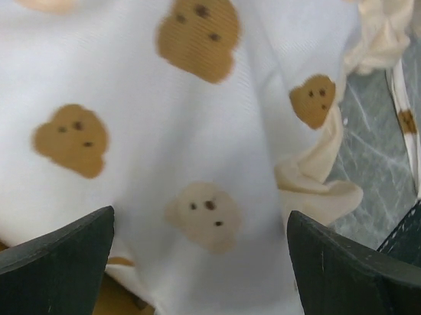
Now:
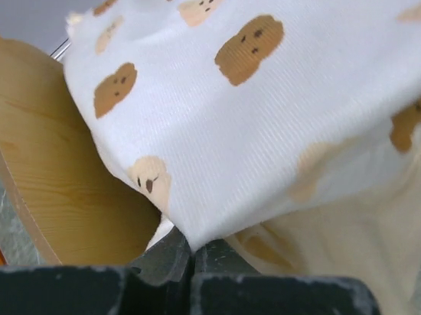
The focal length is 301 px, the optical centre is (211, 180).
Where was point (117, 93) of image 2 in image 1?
out of view
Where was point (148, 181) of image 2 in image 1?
moved
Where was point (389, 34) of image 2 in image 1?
out of view
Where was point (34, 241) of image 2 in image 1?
out of view
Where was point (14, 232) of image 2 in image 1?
out of view
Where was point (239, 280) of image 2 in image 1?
on the gripper
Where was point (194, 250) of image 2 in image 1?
on the gripper
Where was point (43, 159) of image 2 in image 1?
out of view
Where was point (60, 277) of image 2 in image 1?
on the gripper
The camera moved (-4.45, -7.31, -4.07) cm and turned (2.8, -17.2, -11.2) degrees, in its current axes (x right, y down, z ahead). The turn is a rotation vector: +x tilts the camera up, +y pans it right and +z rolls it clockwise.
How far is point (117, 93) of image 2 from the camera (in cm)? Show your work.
In image 1: out of view, so can't triangulate
Depth by eye: about 15.6 cm
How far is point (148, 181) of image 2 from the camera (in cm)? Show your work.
In image 1: it moved, so can't triangulate
Depth by eye: about 12.1 cm
